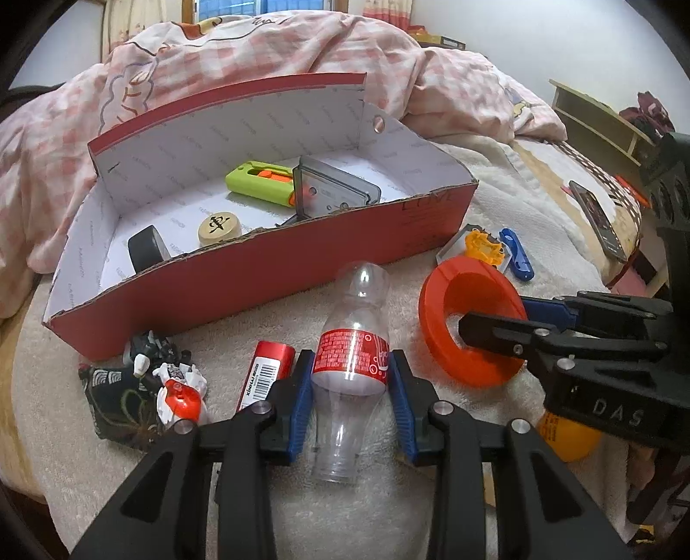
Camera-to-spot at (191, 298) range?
About 0.114 metres.
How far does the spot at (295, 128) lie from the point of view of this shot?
About 0.228 metres.
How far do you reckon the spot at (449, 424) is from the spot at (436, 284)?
About 0.070 metres.
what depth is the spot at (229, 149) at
About 0.215 metres.
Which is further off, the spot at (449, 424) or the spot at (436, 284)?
The spot at (436, 284).
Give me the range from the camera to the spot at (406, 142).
About 0.204 metres.
